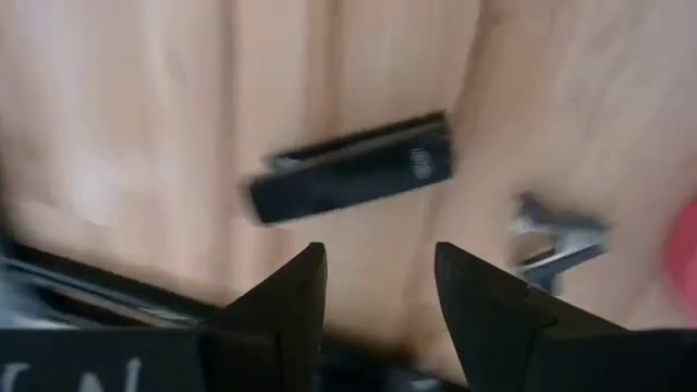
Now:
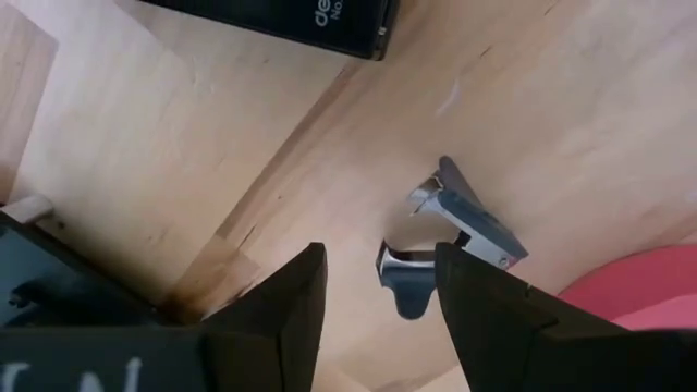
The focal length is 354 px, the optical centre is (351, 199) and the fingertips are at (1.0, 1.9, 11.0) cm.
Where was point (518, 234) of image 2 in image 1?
[604, 214]
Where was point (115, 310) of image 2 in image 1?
[372, 367]
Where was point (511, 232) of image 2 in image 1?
[592, 217]
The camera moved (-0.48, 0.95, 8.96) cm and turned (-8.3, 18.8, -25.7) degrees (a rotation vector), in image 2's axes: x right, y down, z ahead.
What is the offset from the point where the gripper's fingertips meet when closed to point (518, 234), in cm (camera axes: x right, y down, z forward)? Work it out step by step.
Match in image 1: (604, 214)
Lens distortion: small
Corrected for the turn = (604, 214) rotated by (8.3, -18.8, 25.7) degrees = (444, 234)
Disparity in x = 444 - 518 = -74 px
Pixels from centre = 444 - 351 = 93 px
Depth = (focal length × move right - pixels from centre × move ahead) / disparity = (354 × (-0.48) - 93 × 8.96) / (-74) = (-169.92 - 833.28) / (-74) = -1003.2 / (-74) = 13.6 cm
Right of the camera = (x - centre x) × depth / focal length = (518 - 351) × 13.6 / 354 = 6.4 cm
Down from the camera = (y - centre y) × depth / focal length = (234 - 199) × 13.6 / 354 = 1.3 cm
From the fingertips = (right, down, depth) - fingertips = (6.4, 1.3, 13.6) - (1.0, 1.9, 11.0) = (5.4, -0.6, 2.6) cm
Would closing now pinch that exact spot? no
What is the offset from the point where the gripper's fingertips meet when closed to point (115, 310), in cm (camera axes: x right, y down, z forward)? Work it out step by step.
Match in image 1: (372, 367)
Lens distortion: small
Corrected for the turn = (372, 367) rotated by (8.3, -18.8, 25.7) degrees = (193, 284)
Disparity in x = 193 - 115 = 78 px
Pixels from centre = 193 - 351 = -158 px
Depth = (focal length × move right - pixels from centre × move ahead) / disparity = (354 × (-0.48) - (-158) × 8.96) / 78 = (-169.92 - (-1415.68)) / 78 = 1245.76 / 78 = 16.0 cm
Right of the camera ≈ -10.8 cm
Down from the camera ≈ 5.1 cm
From the fingertips = (right, down, depth) - fingertips = (-10.8, 5.1, 16.0) - (1.0, 1.9, 11.0) = (-11.8, 3.2, 5.0) cm
Would closing now pinch that exact spot? no
